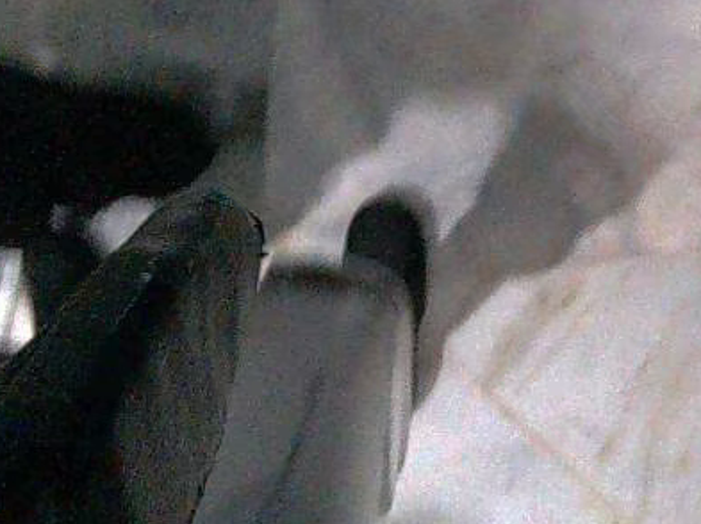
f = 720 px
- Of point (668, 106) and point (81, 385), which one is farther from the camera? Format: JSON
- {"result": "point (668, 106)"}
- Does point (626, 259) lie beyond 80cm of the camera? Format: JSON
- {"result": false}
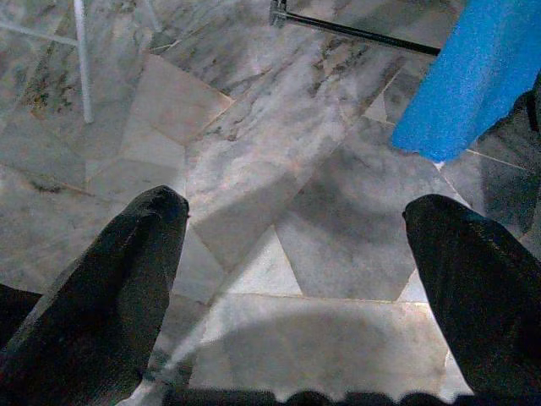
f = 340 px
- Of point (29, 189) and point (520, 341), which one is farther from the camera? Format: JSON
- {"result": "point (29, 189)"}
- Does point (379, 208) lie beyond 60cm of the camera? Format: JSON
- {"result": true}
